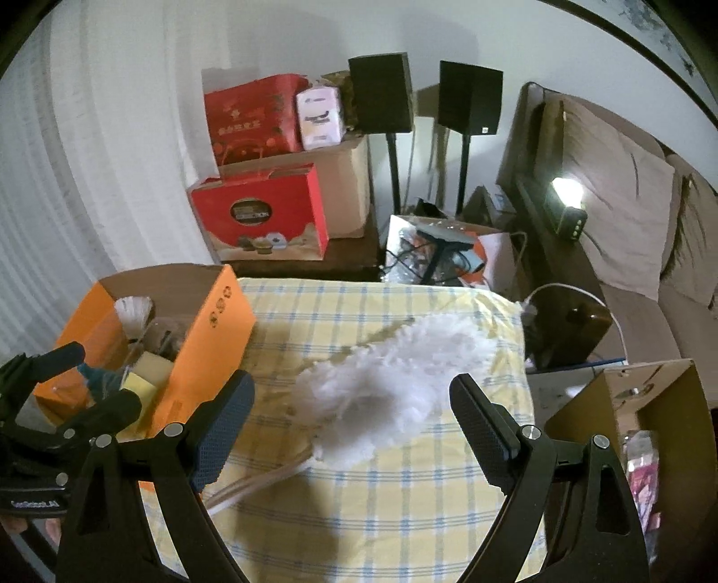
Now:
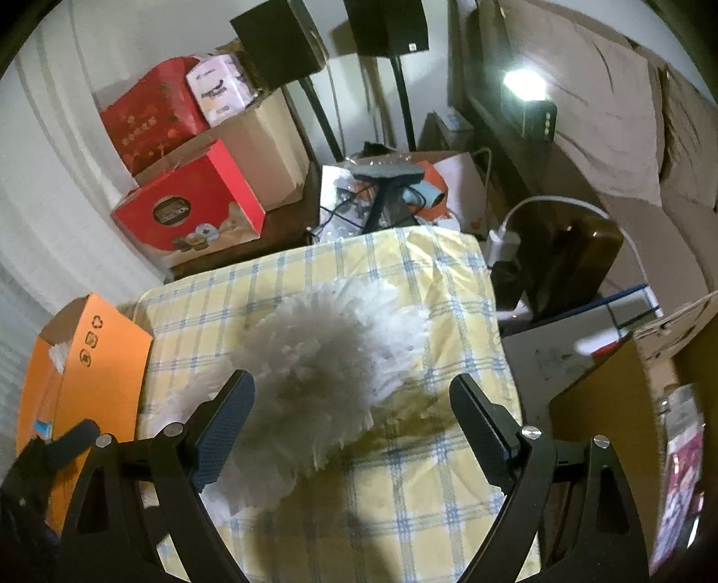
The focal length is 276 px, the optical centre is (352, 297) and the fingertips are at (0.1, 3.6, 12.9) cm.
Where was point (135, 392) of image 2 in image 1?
[238, 362]
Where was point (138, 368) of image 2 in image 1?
[244, 342]
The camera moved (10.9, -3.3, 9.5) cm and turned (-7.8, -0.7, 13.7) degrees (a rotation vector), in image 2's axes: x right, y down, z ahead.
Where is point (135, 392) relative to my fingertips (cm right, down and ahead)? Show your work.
In image 1: (238, 362)
Lens distortion: too large to triangulate
Depth ≈ 20.1 cm
Right of the camera ≈ -21.9 cm
Down from the camera ≈ 9.6 cm
From the fingertips = (right, down, depth) − fingertips = (-21.9, 9.6, 20.1) − (0.1, 3.6, 12.9) = (-22.0, 6.0, 7.2) cm
Between the fingers? no
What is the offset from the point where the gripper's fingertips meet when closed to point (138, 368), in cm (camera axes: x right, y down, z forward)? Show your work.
In image 1: (244, 342)
Lens distortion: too large to triangulate
Depth ≈ 21.5 cm
Right of the camera ≈ -22.2 cm
Down from the camera ≈ 7.4 cm
From the fingertips = (right, down, depth) − fingertips = (-22.2, 7.4, 21.5) − (0.1, 3.6, 12.9) = (-22.3, 3.8, 8.6) cm
Between the fingers? no
